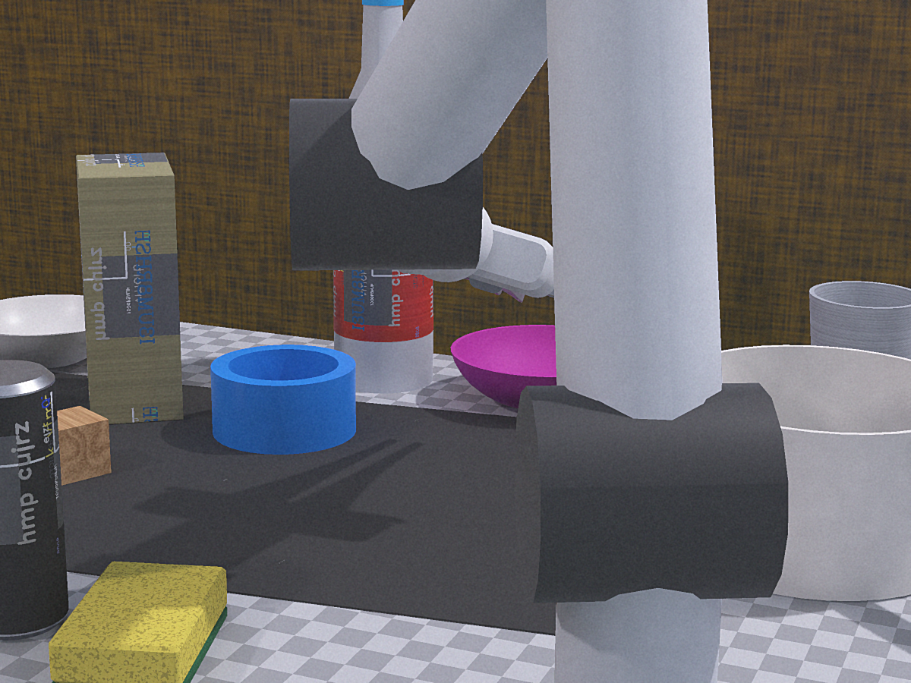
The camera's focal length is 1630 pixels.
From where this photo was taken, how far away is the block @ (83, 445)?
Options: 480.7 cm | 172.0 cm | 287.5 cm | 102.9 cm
102.9 cm
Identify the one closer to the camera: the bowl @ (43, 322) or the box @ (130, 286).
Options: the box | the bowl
the box
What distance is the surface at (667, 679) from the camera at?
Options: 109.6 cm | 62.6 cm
62.6 cm
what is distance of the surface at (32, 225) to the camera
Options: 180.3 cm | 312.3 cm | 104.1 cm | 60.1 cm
180.3 cm
